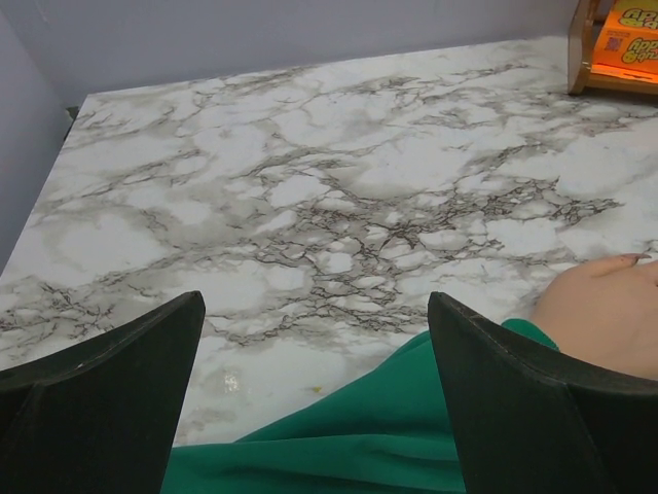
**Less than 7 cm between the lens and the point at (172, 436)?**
No.

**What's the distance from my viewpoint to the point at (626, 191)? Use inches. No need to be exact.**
14 in.

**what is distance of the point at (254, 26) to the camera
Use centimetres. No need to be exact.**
51 cm.

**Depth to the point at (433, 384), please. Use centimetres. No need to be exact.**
19 cm.

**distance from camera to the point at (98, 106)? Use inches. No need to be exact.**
20 in.

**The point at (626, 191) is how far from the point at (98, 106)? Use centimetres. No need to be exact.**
61 cm.

